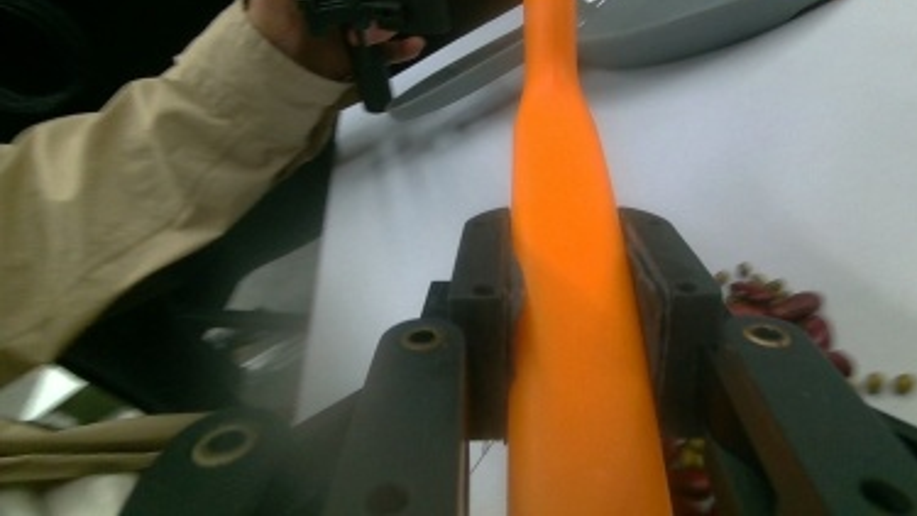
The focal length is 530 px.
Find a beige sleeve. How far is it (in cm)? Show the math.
Pixel: (130, 179)
Opposite edges: (85, 115), (187, 253)
Apparent size = √((187 - 85)² + (253 - 115)²) = 172 px
Real size ≈ 11.6 cm
Depth = focal length × real size / apparent size = 530 × 11.6 / 172 = 35.7 cm
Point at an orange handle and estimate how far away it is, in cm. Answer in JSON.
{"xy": [585, 448], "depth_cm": 7.1}
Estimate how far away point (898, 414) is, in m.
0.125
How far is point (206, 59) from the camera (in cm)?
32.9
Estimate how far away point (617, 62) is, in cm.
30.4
